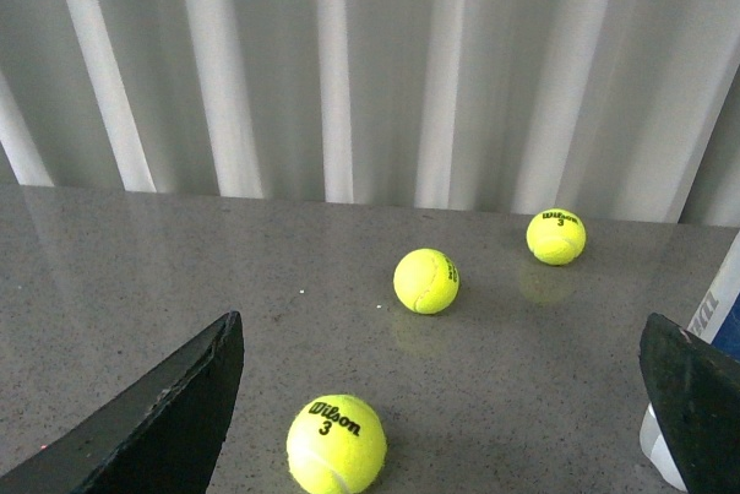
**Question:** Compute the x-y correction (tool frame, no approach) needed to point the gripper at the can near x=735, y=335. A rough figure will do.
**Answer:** Right: 20 cm, then down: 13 cm

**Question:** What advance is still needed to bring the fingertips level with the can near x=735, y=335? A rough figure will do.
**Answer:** Approx. 14 cm

